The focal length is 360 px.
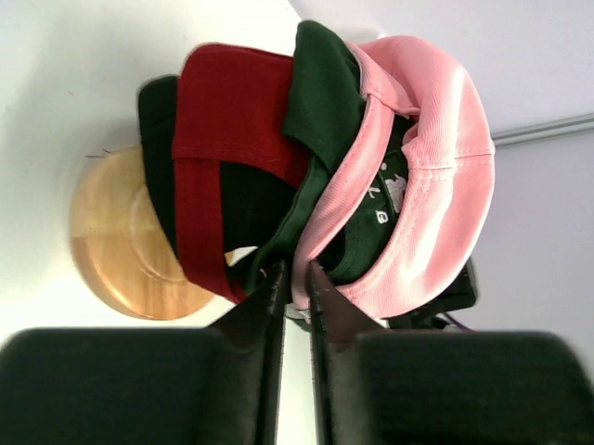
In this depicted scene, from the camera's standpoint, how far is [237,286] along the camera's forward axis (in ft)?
0.506

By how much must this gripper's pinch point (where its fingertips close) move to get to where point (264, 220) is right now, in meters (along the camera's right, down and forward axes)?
(-0.013, -0.020, 0.005)

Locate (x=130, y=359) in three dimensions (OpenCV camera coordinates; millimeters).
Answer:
(-16, 12, 33)

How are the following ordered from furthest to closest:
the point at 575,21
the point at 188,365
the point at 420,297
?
the point at 575,21 > the point at 420,297 > the point at 188,365

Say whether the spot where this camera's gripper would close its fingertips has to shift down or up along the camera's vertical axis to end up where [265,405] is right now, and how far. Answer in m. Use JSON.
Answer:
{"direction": "down", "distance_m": 0.020}

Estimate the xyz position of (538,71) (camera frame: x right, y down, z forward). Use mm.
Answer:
(447, -288, 673)

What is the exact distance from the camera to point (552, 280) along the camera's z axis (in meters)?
0.751

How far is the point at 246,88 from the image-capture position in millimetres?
159

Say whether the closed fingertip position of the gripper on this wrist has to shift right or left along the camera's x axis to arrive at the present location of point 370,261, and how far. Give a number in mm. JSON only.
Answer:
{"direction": "right", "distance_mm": 34}

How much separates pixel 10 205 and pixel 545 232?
91.0 centimetres

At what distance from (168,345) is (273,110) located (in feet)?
0.453

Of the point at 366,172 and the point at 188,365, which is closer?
the point at 188,365

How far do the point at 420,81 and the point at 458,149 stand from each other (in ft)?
0.127

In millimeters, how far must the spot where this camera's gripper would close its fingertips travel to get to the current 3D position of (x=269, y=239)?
16

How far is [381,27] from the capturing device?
606 mm

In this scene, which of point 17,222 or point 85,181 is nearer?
point 17,222

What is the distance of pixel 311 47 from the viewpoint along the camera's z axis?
16.2 cm

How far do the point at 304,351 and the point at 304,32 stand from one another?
42.1 centimetres

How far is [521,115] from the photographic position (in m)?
0.801

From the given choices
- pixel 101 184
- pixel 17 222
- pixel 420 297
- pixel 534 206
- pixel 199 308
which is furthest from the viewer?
pixel 534 206

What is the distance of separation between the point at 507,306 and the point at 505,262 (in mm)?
96

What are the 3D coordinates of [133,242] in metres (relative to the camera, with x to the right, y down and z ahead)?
(-0.125, 0.013, 0.270)

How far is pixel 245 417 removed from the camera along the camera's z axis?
0.057 meters

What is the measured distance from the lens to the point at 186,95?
0.159m

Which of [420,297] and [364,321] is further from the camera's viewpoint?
[420,297]

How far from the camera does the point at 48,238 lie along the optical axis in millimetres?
243

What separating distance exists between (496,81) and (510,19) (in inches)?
5.88
